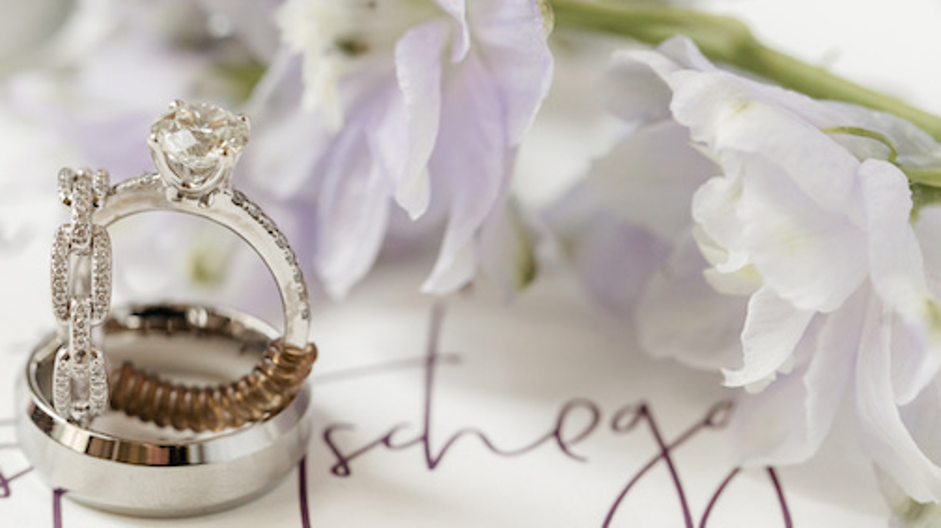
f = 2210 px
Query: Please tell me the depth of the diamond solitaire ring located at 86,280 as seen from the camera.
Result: approximately 178 millimetres
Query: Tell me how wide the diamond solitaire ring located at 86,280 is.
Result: approximately 19 millimetres
